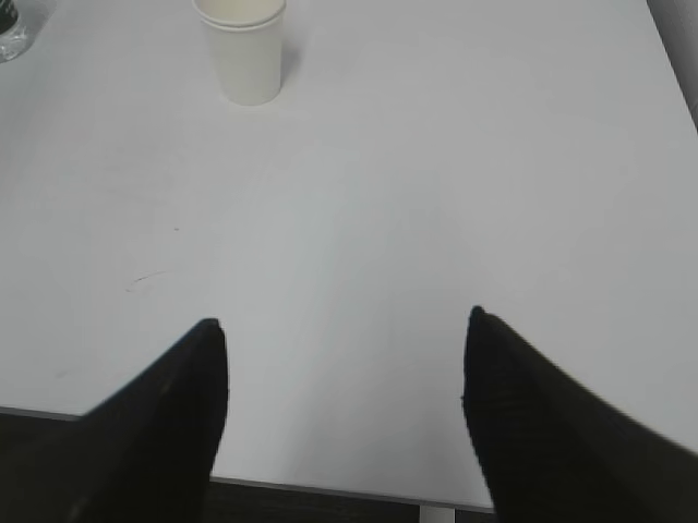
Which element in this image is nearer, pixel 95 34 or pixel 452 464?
pixel 452 464

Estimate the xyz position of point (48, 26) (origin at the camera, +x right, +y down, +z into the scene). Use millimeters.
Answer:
(-292, -207, 519)

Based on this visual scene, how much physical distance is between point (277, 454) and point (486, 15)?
19.07 inches

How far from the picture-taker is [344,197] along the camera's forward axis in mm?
426

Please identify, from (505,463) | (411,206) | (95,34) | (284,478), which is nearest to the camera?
(505,463)

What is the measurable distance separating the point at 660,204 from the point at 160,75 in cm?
44.5

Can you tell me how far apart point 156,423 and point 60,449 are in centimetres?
1.3

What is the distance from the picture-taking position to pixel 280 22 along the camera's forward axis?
0.43 metres

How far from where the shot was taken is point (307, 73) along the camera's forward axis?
506mm

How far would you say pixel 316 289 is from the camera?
379 mm

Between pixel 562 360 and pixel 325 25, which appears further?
pixel 325 25

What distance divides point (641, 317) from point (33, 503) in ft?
1.32

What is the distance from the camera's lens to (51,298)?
364mm

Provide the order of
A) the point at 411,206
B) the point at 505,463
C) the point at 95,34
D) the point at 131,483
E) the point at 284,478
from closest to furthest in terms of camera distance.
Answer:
the point at 131,483 → the point at 505,463 → the point at 284,478 → the point at 411,206 → the point at 95,34

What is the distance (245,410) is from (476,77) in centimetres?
37.0

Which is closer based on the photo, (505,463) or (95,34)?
(505,463)

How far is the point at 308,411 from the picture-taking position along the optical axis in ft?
1.09

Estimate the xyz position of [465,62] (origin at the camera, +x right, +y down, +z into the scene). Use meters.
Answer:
(0.112, -0.176, 0.528)

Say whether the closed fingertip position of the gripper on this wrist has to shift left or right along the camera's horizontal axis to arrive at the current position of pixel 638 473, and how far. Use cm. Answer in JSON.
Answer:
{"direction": "right", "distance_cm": 3.6}

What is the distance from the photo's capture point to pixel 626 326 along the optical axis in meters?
0.38

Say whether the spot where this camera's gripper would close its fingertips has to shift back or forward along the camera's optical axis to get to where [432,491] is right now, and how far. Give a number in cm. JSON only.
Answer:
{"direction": "forward", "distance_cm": 18.9}

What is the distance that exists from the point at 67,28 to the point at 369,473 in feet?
1.60

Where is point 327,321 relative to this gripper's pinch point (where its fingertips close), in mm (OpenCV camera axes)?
(-15, 29, 244)

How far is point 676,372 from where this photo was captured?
1.175 feet

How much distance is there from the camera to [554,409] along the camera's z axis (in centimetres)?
8.2

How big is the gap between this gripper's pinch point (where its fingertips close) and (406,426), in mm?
229

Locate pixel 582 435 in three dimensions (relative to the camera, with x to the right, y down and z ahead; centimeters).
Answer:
(3.2, 2.7, 7.5)
